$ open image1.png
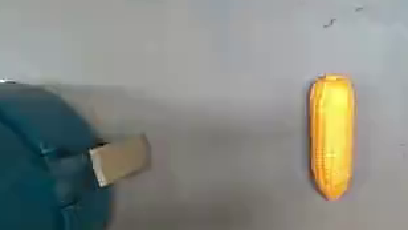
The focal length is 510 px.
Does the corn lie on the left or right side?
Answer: Right
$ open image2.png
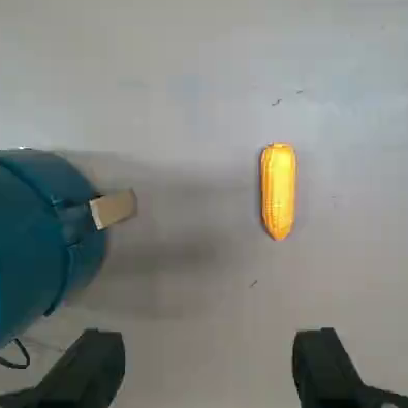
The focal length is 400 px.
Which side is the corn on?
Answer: Right
